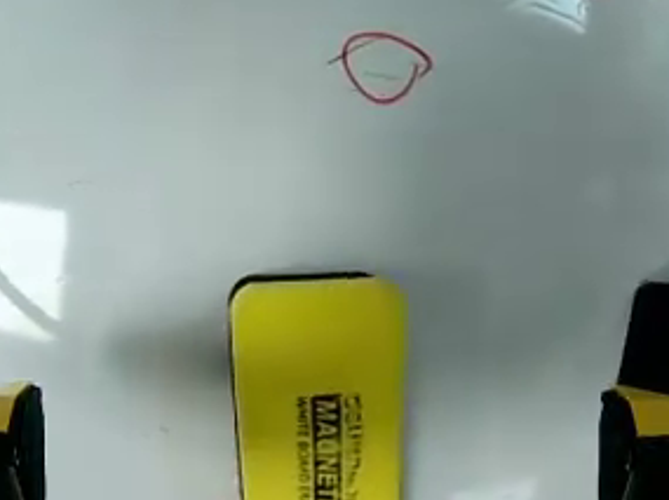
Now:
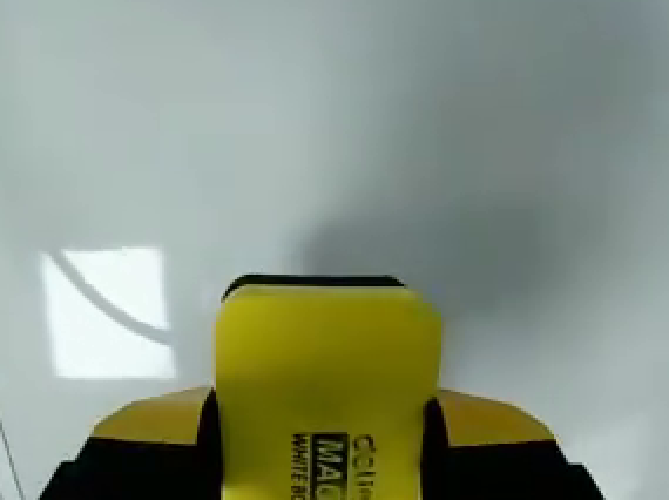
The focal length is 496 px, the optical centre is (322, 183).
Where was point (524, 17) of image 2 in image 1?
out of view
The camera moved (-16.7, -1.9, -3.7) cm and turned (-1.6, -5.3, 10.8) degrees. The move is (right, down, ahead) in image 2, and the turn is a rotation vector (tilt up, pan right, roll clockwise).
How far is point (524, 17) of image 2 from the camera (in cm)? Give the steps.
Match in image 1: out of view, so can't triangulate
Estimated depth ≈ 19.3 cm
